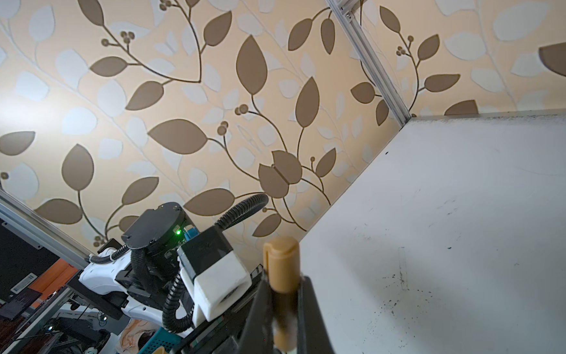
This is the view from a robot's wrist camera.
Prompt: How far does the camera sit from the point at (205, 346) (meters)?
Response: 0.178 m from the camera.

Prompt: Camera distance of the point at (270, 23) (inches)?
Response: Looks like 25.2 in.

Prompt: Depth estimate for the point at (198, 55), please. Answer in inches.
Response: Close to 23.8 in.

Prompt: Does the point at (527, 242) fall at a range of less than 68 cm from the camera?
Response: yes

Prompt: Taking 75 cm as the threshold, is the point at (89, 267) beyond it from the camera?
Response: no

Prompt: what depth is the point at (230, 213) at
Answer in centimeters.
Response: The camera is 20.0 cm from the point at (230, 213).

